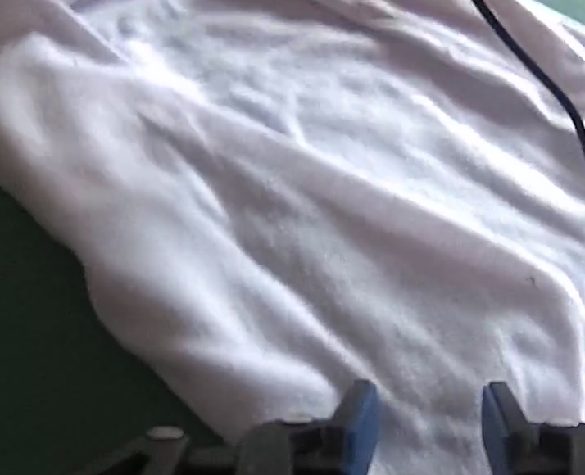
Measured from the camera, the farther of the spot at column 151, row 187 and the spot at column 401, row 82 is the spot at column 401, row 82.
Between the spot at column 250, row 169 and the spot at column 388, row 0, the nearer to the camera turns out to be the spot at column 250, row 169.
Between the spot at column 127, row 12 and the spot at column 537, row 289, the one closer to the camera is the spot at column 537, row 289.
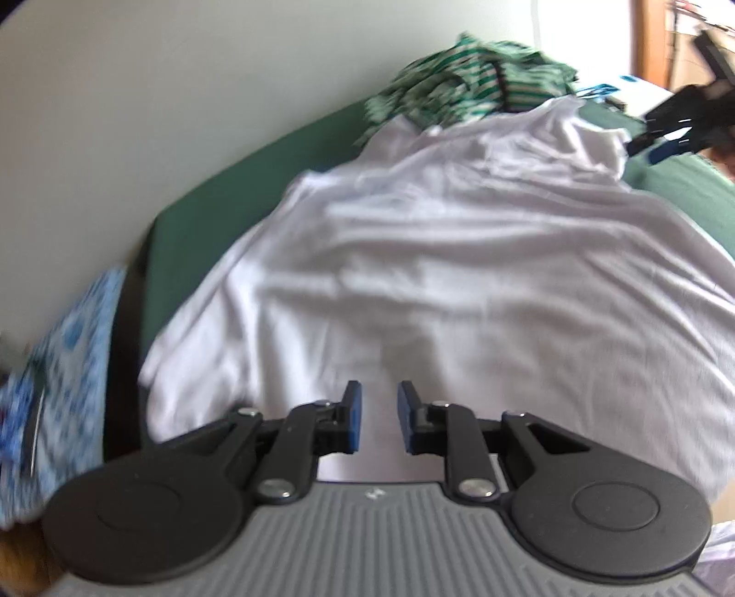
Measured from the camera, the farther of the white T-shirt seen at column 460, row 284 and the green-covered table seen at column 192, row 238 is the green-covered table.
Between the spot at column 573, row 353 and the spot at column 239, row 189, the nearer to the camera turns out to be the spot at column 573, row 353.
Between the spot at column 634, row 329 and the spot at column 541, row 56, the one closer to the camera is the spot at column 634, row 329.
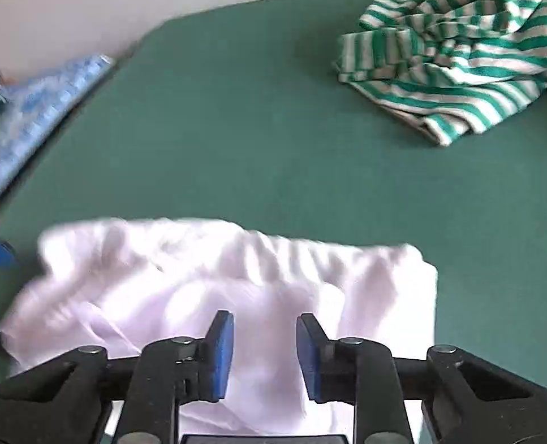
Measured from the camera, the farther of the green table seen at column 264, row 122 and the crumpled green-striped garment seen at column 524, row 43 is the green table.
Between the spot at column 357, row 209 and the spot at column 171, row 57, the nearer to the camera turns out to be the spot at column 357, row 209.
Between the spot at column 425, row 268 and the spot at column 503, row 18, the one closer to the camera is the spot at column 425, row 268.
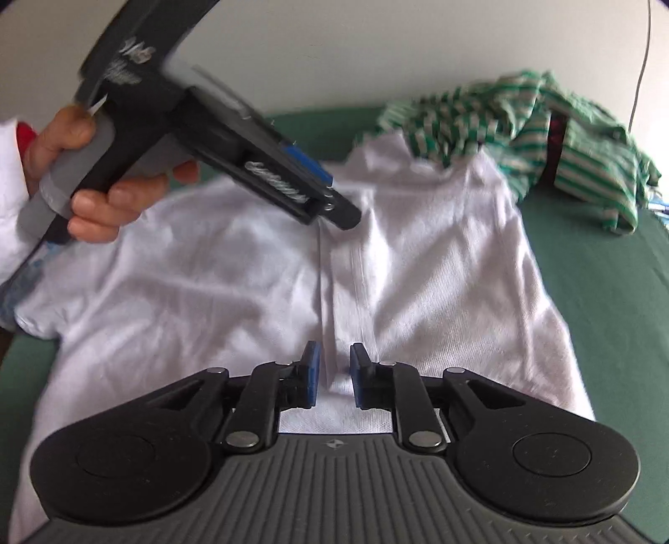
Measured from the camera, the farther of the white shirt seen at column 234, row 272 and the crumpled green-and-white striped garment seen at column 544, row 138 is the crumpled green-and-white striped garment.
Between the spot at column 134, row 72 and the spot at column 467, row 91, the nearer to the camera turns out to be the spot at column 134, row 72.
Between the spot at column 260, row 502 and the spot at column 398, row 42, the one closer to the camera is the spot at column 260, row 502.
